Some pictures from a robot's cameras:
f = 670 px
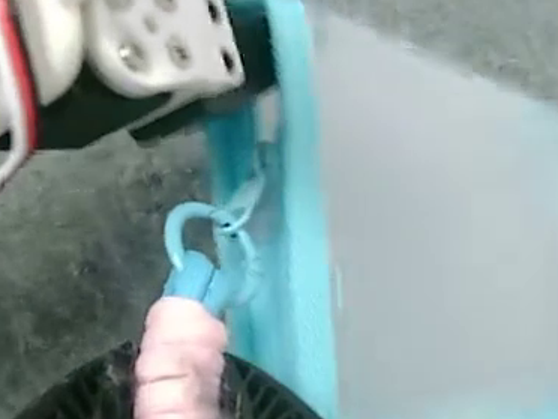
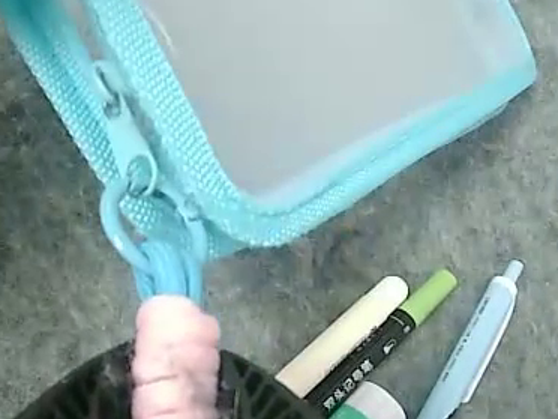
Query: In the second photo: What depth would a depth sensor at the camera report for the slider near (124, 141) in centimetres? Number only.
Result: 14.5
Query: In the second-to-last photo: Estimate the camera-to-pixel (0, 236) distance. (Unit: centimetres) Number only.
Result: 23.5
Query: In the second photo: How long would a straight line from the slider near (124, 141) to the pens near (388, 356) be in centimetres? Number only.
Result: 14.8
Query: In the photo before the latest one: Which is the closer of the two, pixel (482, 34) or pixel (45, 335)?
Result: pixel (45, 335)
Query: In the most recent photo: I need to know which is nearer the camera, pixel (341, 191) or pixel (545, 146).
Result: pixel (341, 191)
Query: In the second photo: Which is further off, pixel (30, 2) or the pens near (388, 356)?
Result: pens near (388, 356)
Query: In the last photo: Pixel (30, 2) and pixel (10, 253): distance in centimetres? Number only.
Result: 10.1
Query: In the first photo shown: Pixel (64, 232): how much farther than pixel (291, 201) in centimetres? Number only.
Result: 8.5
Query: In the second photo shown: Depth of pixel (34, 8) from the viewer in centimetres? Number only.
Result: 14.7
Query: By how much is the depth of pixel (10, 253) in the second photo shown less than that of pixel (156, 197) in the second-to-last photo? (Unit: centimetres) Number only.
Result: 3.6
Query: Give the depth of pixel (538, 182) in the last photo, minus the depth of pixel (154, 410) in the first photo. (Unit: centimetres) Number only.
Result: 17.8
